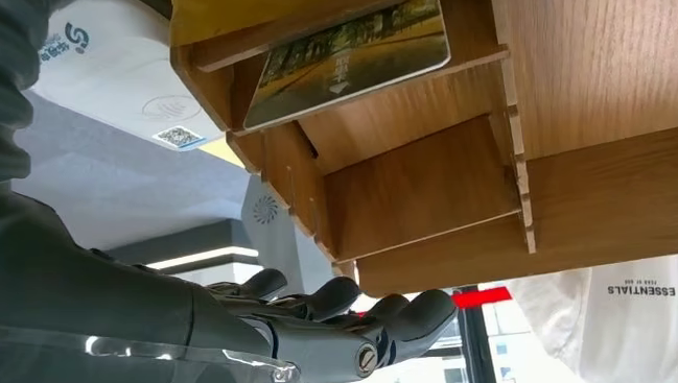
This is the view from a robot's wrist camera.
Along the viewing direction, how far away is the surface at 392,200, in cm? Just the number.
23.5

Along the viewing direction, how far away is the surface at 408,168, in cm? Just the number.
23.4

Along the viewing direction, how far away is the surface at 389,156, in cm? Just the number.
24.2

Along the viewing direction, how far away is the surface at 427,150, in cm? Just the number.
23.2

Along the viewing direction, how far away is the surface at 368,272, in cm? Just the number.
26.1

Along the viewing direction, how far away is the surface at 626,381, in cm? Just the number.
68.0

